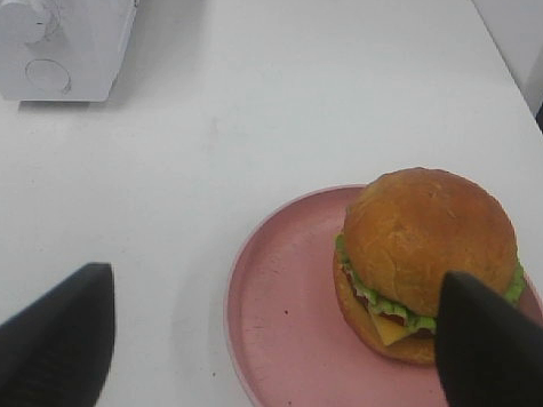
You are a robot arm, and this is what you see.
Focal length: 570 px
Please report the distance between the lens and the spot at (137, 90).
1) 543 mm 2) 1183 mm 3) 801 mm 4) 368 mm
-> 1)
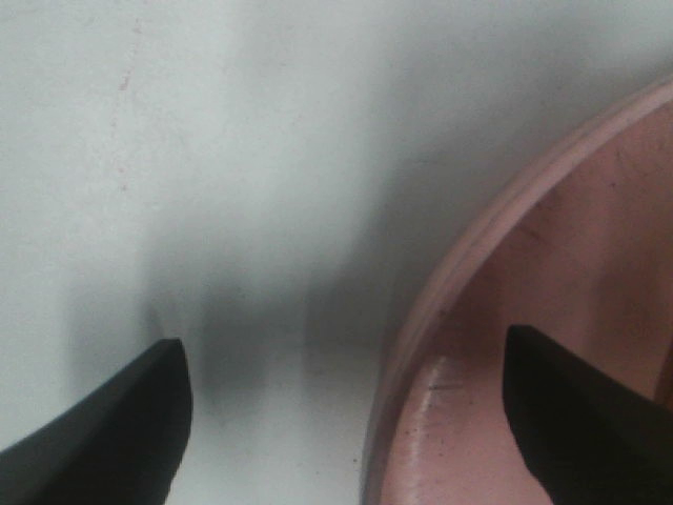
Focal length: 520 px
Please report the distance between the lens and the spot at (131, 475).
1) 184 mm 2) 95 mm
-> 2)
